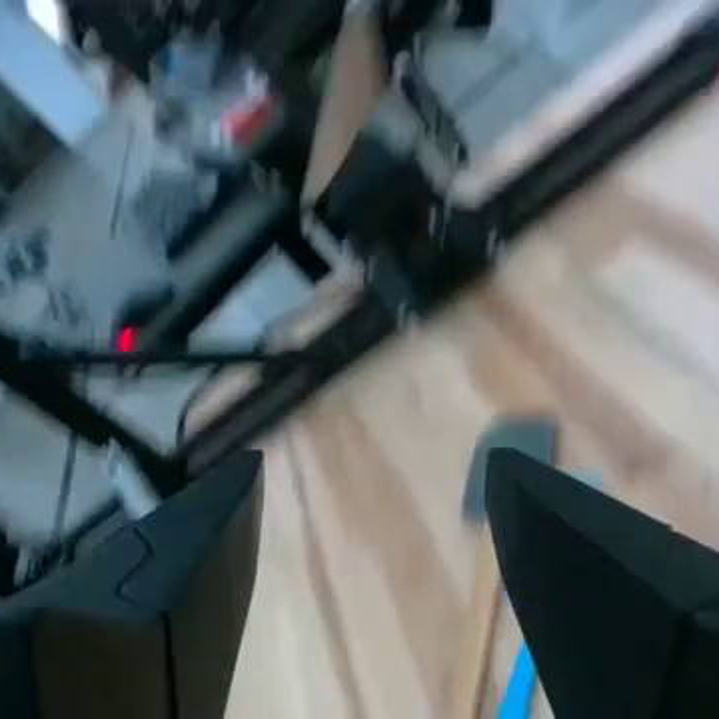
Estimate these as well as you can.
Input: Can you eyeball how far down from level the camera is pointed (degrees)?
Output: 35 degrees.
